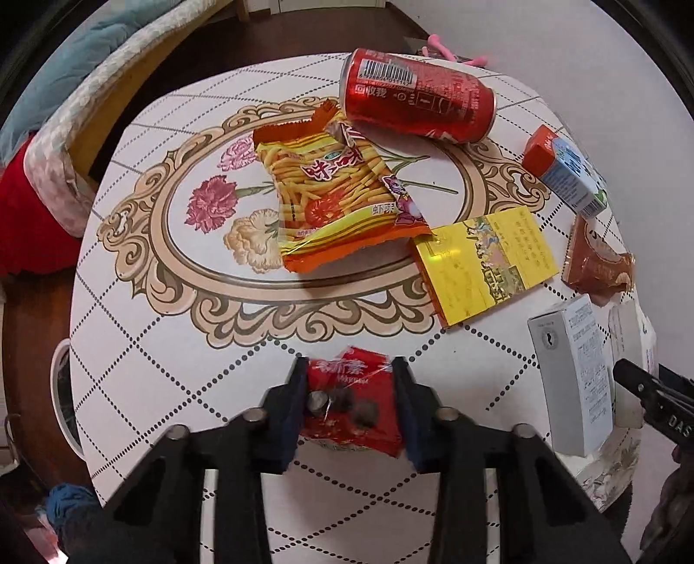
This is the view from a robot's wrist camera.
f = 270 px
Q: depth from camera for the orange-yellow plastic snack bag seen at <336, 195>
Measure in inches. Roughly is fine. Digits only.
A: 5
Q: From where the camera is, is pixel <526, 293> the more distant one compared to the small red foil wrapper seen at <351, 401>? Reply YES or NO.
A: YES
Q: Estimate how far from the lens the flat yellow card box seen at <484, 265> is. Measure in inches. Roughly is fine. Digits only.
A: 5
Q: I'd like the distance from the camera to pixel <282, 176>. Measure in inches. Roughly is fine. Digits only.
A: 5
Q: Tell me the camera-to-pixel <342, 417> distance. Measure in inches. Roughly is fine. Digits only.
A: 4
